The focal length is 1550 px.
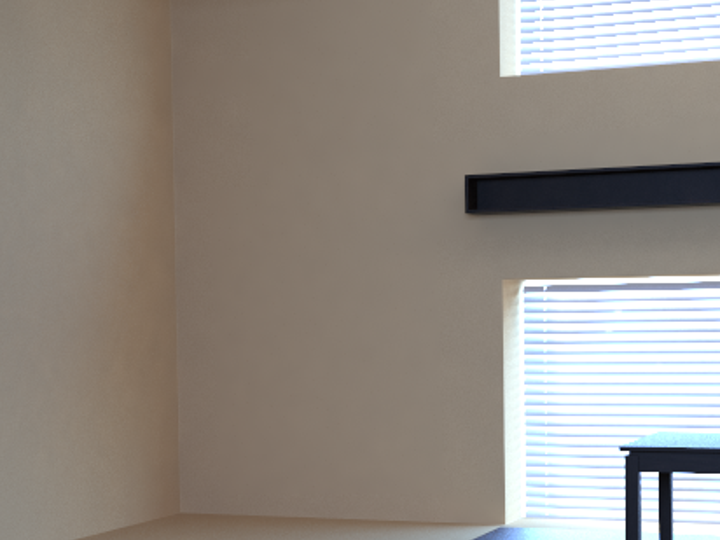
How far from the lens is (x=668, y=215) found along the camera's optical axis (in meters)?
8.46

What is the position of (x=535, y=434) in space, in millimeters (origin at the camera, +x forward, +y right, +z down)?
(9055, 1031, 965)

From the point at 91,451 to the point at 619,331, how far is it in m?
3.07

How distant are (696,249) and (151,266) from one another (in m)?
3.19

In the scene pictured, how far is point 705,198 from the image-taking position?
8359 mm

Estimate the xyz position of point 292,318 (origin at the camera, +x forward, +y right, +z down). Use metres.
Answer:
(9.28, -0.40, 0.30)

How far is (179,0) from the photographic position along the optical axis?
9603mm

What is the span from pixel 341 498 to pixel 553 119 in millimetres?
2527

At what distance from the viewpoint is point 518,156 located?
346 inches

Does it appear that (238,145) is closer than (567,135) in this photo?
No

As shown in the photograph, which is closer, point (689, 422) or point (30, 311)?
point (30, 311)

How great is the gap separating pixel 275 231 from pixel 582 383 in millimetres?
2040

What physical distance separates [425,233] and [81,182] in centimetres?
197

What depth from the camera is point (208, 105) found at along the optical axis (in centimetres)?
951

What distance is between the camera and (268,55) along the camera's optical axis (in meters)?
9.37

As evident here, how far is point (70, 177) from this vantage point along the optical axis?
27.9ft

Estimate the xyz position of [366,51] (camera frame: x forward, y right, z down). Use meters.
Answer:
(9.14, 0.04, -1.27)

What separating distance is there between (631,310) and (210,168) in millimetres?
2680

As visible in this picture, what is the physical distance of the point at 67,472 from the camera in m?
8.36

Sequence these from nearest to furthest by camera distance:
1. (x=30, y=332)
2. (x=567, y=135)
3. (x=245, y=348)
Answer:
(x=30, y=332) → (x=567, y=135) → (x=245, y=348)

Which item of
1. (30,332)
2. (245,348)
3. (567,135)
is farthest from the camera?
(245,348)

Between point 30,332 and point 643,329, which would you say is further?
point 643,329

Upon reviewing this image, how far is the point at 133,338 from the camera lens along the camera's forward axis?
9.07m
